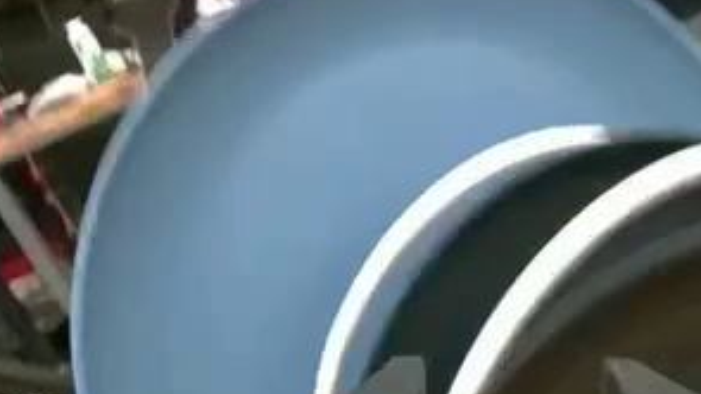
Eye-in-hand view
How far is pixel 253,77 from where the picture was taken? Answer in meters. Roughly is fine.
0.25 meters
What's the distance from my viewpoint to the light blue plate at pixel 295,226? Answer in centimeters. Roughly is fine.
25 centimeters
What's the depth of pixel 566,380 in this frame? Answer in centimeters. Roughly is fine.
14 centimeters
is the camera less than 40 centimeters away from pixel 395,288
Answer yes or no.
yes
